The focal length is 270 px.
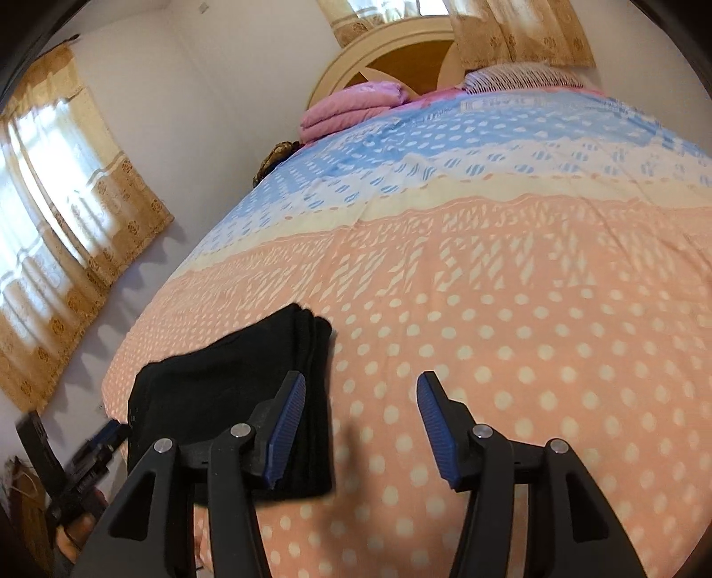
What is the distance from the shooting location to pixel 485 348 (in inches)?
5.88

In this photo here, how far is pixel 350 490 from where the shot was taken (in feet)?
0.42

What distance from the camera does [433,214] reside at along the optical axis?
0.941ft

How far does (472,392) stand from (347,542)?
108 millimetres

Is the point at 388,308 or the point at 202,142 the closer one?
the point at 388,308

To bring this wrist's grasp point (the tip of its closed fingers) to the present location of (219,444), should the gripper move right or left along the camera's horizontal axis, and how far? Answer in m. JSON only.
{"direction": "left", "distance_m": 0.041}

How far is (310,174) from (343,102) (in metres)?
0.76

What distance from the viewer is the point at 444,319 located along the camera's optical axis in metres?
0.18

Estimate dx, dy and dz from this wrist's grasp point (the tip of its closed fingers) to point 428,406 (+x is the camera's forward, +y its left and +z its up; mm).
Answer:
(-31, -26, -2)

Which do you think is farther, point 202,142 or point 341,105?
point 202,142

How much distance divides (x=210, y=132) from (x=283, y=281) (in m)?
2.02

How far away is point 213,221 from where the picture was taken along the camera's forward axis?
164.7cm

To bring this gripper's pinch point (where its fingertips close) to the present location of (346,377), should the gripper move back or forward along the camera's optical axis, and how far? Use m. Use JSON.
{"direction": "forward", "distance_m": 0.055}

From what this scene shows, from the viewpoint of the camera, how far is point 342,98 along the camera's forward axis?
109.7 cm

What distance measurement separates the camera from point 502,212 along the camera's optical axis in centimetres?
23.6

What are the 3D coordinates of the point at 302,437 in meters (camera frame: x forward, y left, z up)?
(0.148, 0.033, -0.077)

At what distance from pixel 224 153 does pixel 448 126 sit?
181.9 centimetres

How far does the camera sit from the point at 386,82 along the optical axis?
108.3cm

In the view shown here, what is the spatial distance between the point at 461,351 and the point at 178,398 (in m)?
0.24

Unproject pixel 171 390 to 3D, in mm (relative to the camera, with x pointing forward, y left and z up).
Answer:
(218, 185, -83)

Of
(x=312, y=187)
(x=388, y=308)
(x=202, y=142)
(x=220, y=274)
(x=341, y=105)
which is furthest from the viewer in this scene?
(x=202, y=142)

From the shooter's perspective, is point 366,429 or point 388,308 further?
point 388,308

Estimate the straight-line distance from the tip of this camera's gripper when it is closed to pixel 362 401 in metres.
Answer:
0.04

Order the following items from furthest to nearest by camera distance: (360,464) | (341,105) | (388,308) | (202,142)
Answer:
(202,142)
(341,105)
(388,308)
(360,464)

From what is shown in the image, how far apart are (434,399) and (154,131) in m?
2.08

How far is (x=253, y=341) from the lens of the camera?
194 millimetres

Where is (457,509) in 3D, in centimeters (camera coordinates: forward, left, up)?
(9.6, -4.6, -9.4)
